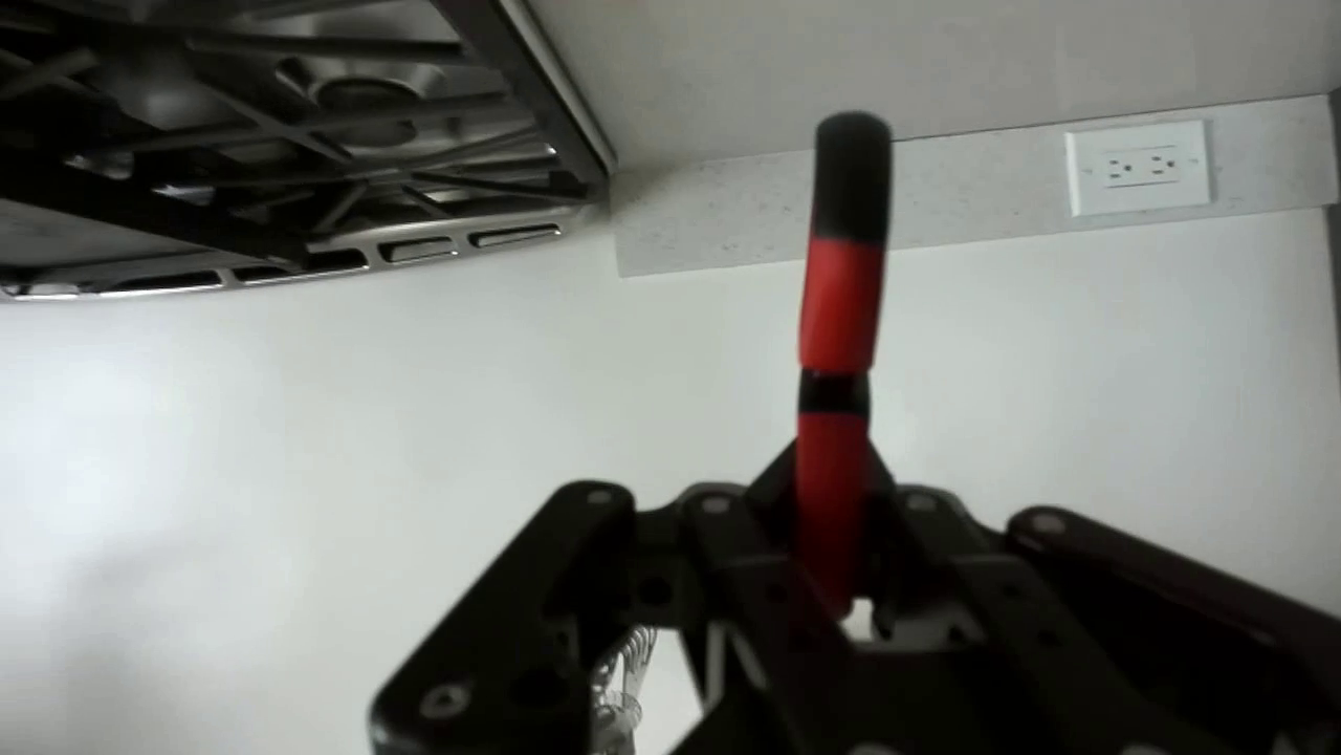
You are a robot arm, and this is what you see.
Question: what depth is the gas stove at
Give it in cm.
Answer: 46.6 centimeters

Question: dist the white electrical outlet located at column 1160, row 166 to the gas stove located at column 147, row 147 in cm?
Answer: 83.8 centimeters

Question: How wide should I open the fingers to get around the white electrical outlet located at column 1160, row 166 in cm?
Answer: 7.9 centimeters

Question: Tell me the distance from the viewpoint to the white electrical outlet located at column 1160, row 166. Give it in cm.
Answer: 74.3 centimeters

